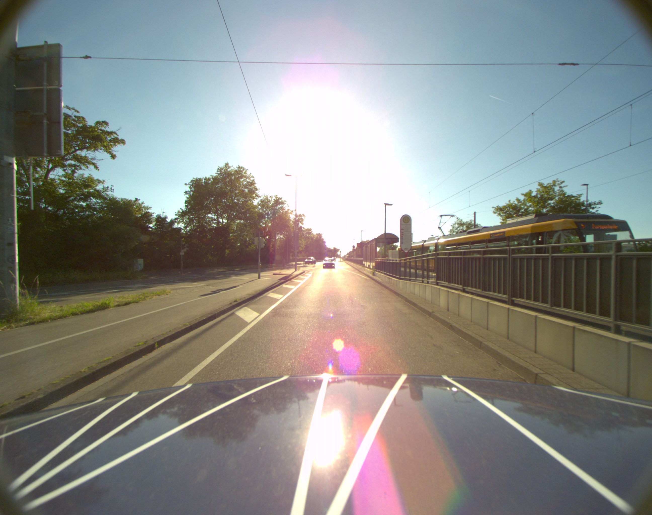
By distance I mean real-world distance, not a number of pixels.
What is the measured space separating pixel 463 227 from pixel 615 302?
60.1 meters

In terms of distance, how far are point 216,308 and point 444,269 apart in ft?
22.3

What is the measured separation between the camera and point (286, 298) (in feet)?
31.1

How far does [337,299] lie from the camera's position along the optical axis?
8.93 metres

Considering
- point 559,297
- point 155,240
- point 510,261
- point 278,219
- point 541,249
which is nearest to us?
point 559,297

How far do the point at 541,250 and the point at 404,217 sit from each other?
355 inches

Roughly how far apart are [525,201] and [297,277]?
117 feet

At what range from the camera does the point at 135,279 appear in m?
18.0

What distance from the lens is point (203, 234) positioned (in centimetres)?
3441

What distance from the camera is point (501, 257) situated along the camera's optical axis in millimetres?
3889

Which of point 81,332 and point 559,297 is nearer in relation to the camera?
point 559,297

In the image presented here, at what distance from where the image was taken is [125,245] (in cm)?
2193

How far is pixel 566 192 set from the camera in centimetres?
3207

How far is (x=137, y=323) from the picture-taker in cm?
565

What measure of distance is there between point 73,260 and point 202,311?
17477mm

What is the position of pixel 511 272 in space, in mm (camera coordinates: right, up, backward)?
(2979, -196, -3695)

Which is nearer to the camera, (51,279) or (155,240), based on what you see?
(51,279)

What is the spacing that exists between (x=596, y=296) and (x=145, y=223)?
3617 cm

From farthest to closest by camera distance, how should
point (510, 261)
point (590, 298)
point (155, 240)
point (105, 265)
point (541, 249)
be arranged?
point (155, 240)
point (105, 265)
point (541, 249)
point (510, 261)
point (590, 298)

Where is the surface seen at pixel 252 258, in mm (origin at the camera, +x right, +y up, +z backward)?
(-14310, 224, -43800)

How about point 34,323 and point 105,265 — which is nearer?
point 34,323

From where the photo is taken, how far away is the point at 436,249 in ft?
68.4

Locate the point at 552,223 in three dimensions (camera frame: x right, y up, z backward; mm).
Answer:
(9700, 1557, -9880)
